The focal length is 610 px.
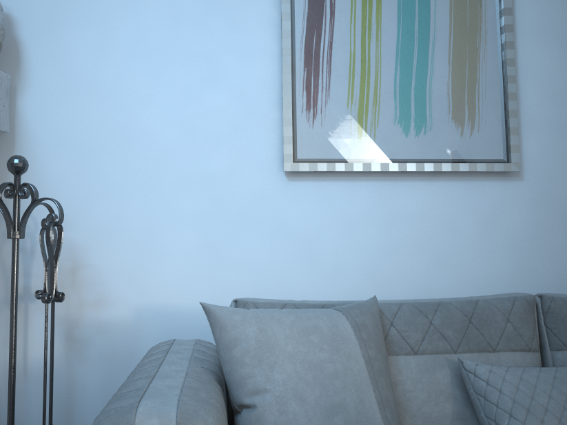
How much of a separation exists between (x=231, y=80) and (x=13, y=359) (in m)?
1.30

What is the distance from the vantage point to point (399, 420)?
1528mm

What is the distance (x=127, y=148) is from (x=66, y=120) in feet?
0.85

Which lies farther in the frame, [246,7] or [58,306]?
[246,7]

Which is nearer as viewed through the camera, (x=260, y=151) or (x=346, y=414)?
(x=346, y=414)

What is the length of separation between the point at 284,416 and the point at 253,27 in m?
1.64

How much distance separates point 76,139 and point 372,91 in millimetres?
1189

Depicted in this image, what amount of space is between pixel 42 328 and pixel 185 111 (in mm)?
1001

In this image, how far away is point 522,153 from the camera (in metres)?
2.55

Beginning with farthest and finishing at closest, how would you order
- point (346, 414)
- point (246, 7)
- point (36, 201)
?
1. point (246, 7)
2. point (36, 201)
3. point (346, 414)

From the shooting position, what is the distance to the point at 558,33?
2616 mm

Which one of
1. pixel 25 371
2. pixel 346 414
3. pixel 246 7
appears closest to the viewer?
pixel 346 414

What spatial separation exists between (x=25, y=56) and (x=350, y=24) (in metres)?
1.30

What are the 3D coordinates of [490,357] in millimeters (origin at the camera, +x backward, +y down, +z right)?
(-1780, 418, 594)

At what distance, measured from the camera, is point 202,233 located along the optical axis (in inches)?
93.9

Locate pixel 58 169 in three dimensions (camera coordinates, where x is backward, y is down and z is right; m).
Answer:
(-2.35, -0.17, -0.87)

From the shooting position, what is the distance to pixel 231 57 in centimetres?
246

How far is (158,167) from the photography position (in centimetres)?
239

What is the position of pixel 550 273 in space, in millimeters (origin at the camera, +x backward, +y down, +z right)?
(-2524, 247, 1088)

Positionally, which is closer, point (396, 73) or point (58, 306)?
point (58, 306)

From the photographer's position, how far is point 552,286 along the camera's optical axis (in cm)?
252

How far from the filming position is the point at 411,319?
5.90ft

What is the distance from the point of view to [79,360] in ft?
7.53
